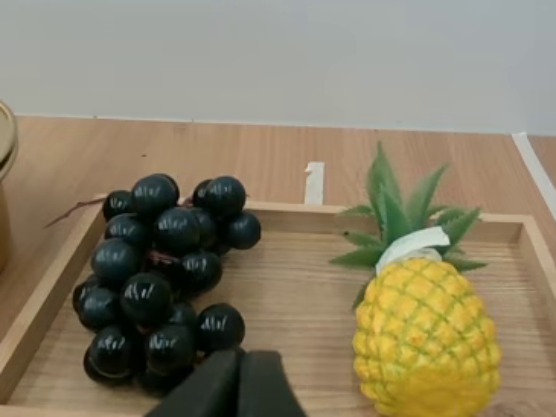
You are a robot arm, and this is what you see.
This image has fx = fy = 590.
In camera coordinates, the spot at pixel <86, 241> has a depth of 33.2 centimetres.
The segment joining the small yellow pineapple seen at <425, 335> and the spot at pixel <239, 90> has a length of 31.3 centimetres.
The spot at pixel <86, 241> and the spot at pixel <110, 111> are 19.7 centimetres apart.
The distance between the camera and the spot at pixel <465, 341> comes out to 21.2 centimetres.
